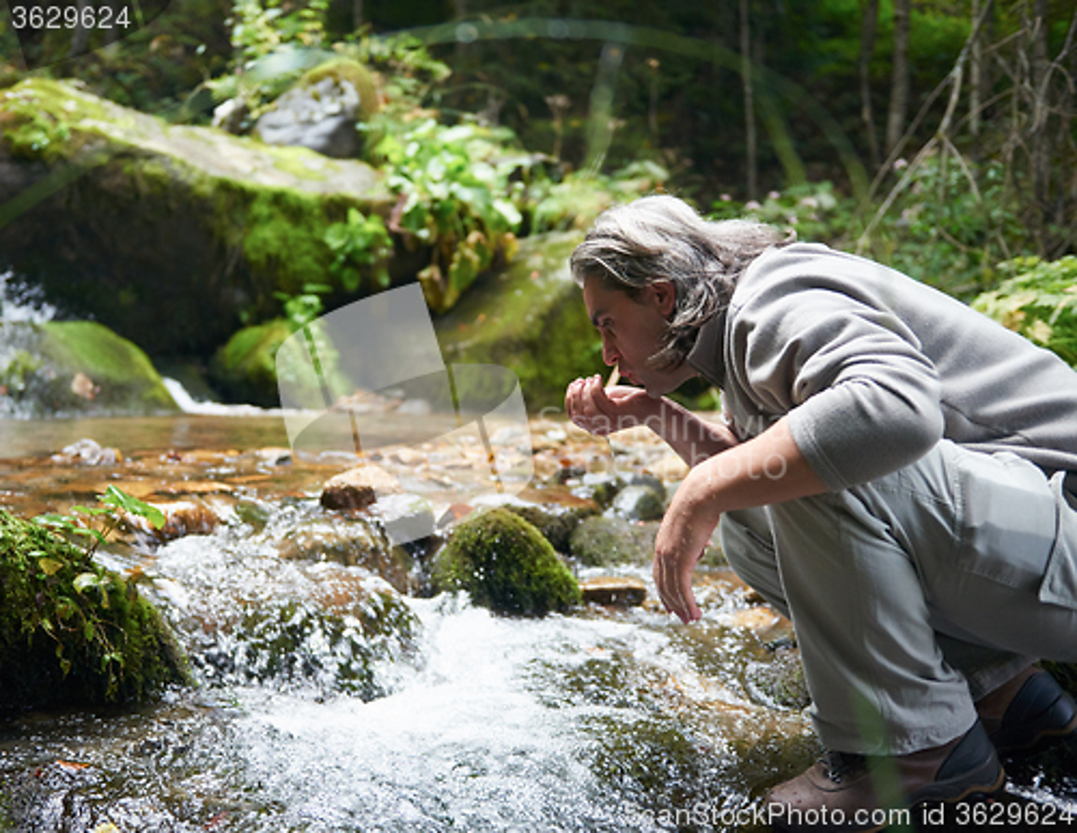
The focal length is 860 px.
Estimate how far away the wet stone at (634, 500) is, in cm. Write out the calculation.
Opposite edges: (611, 505), (665, 508)
Real size: about 20.5 cm
Size in pixels = sqrt((665 - 611)^2 + (508 - 505)^2) = 54 px
Depth = focal length * real size / size in pixels = 860 * 20.5 / 54 = 326.5 cm
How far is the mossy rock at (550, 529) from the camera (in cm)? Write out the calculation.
Opposite edges: (505, 508), (597, 512)
Real size: about 31.2 cm
Size in pixels = sqrt((597 - 505)^2 + (512 - 508)^2) = 92 px
Depth = focal length * real size / size in pixels = 860 * 31.2 / 92 = 291.7 cm
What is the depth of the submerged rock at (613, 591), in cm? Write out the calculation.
Opposite edges: (580, 590), (646, 592)
Real size: about 19.4 cm
Size in pixels = sqrt((646 - 580)^2 + (592 - 590)^2) = 66 px
Depth = focal length * real size / size in pixels = 860 * 19.4 / 66 = 252.8 cm
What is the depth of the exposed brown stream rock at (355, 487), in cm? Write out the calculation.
Opposite edges: (321, 504), (392, 475)
Real size: about 24.6 cm
Size in pixels = sqrt((392 - 321)^2 + (504 - 475)^2) = 77 px
Depth = focal length * real size / size in pixels = 860 * 24.6 / 77 = 274.8 cm
